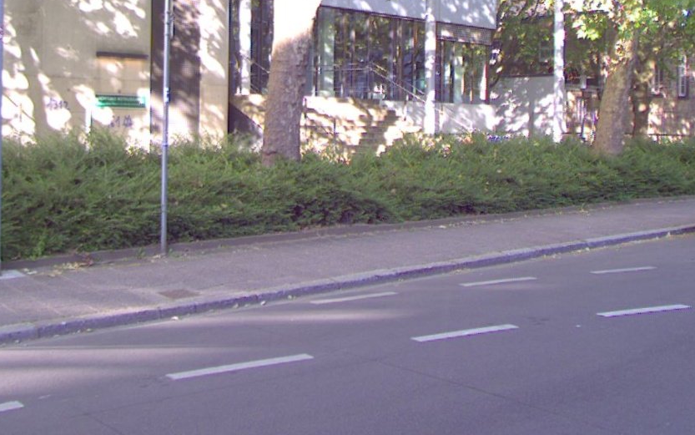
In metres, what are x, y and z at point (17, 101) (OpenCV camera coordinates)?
(-6.64, -2.21, 16.00)

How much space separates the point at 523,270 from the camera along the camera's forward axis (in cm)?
967

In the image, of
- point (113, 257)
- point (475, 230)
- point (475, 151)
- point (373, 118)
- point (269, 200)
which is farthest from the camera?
point (373, 118)

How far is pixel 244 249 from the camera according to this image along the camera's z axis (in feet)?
31.9

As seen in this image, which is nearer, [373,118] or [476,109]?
[373,118]

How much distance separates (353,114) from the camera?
73.0ft

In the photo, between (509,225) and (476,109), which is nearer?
(509,225)

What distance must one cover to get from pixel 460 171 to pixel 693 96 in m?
45.3

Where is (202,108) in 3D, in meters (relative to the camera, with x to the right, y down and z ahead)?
(-3.42, -2.44, 19.08)

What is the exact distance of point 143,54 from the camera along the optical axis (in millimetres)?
17687

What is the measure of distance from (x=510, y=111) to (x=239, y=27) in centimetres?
2700

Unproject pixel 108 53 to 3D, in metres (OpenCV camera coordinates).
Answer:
(-5.11, -3.34, 17.07)

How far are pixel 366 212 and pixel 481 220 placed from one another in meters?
2.32

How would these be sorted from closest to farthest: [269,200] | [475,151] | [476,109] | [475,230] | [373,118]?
1. [269,200]
2. [475,230]
3. [475,151]
4. [373,118]
5. [476,109]

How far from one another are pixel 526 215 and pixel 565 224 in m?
0.87

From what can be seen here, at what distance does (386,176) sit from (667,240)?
4.18 meters

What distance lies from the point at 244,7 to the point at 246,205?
1176 cm

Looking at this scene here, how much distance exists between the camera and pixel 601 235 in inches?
485

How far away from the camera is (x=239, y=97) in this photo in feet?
67.9

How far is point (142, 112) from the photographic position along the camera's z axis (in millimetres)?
17970

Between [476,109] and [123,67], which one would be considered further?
[476,109]

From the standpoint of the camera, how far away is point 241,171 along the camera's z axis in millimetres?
11077

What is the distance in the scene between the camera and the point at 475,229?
12.3 metres
